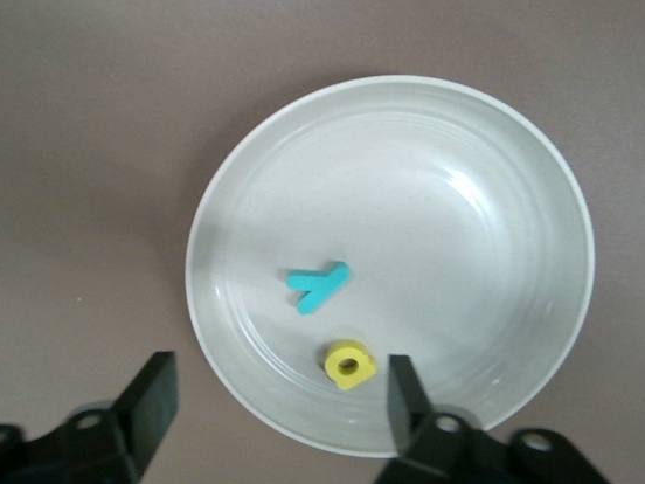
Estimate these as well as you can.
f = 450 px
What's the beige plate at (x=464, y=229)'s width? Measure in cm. About 19.6cm.
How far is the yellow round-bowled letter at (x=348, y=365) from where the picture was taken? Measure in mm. That's 254mm.
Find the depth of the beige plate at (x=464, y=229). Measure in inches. The depth is 9.2in.
